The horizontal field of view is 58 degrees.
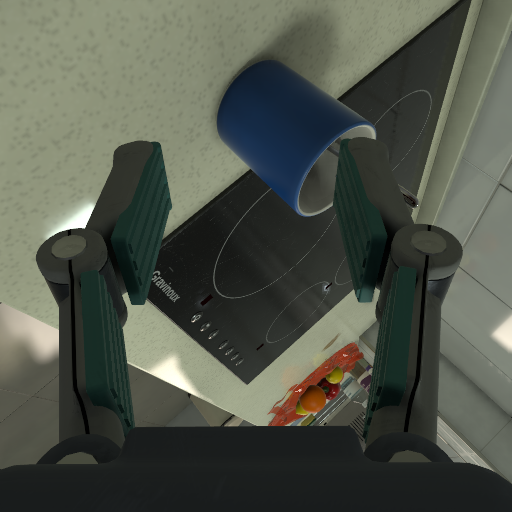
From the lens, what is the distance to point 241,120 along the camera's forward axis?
32.5cm

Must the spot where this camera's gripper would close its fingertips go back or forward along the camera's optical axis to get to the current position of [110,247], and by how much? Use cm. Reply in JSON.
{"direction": "back", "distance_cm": 2.2}

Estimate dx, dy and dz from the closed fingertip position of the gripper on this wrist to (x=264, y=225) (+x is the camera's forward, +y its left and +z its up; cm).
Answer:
(37.1, -1.1, 1.6)

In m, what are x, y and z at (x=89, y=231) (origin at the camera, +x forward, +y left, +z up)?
(0.106, 0.038, 0.006)

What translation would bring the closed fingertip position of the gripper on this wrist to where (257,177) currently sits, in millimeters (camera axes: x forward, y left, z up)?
(296, -3, 57)

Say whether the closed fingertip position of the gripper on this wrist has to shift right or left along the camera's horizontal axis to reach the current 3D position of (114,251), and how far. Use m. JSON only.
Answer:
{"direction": "left", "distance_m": 0.032}

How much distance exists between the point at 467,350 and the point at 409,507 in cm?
131.4

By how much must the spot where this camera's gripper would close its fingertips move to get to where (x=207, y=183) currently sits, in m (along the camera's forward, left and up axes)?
(0.262, 0.041, 0.046)

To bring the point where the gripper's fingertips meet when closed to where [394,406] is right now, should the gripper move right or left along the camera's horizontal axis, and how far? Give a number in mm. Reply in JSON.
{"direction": "right", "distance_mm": 26}

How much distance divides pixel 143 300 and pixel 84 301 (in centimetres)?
2.9

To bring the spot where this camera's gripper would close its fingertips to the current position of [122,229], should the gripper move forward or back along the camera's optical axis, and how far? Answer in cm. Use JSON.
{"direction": "back", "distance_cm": 2.8}

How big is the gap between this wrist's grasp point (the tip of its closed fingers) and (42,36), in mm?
167

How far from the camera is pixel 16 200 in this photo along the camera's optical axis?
282 mm

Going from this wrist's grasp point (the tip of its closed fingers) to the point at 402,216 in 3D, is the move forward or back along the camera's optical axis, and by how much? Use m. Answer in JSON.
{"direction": "back", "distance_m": 0.026}

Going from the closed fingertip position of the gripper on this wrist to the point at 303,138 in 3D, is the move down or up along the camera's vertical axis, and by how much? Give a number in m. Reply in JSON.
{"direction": "up", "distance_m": 0.059}

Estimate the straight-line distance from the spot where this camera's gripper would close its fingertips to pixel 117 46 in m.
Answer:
0.17

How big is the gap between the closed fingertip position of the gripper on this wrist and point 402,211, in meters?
0.04

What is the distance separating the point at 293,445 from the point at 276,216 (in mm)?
456

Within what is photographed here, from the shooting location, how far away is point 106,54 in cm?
25.6

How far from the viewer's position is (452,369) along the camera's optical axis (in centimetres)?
137.1
